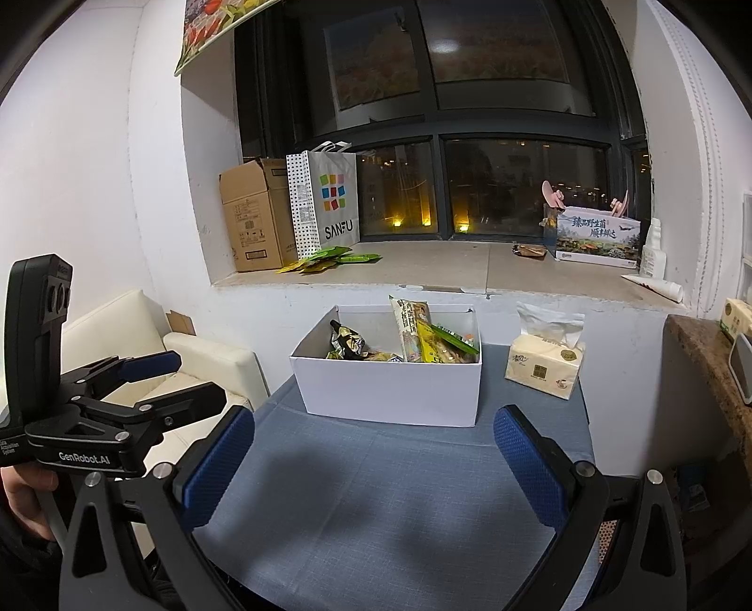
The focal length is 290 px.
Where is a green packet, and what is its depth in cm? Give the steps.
Pixel: (442, 332)
Opposite edges: (430, 325), (478, 353)
Size in the image = √((478 − 430)² + (353 − 325)²) = 56 px
Physical size ≈ 8.3 cm
Distance = focal length × physical size / size in the image = 290 × 8.3 / 56 = 43.0 cm
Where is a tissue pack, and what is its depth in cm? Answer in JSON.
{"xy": [546, 365], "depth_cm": 42.0}
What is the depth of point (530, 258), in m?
0.749
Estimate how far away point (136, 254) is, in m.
1.061
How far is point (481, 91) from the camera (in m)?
0.755
